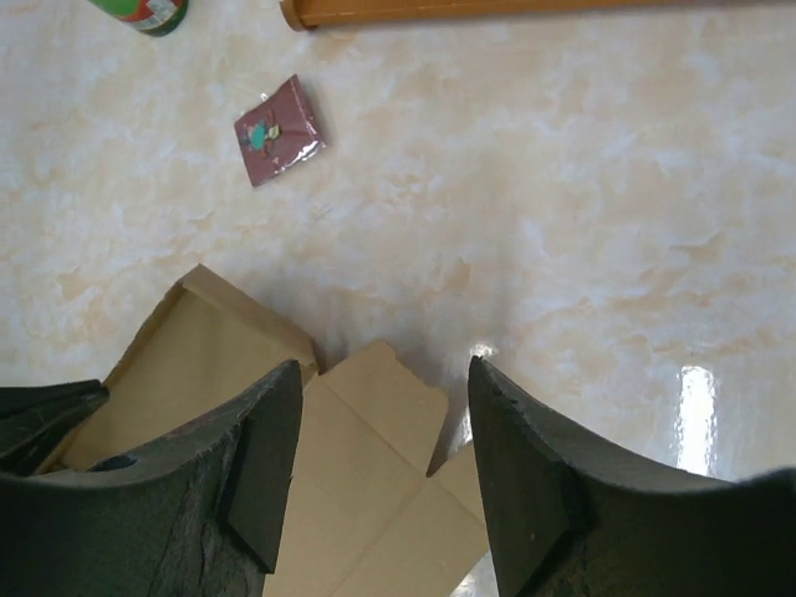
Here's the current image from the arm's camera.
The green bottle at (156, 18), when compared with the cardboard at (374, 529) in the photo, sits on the left.
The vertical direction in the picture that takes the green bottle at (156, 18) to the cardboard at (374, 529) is down.
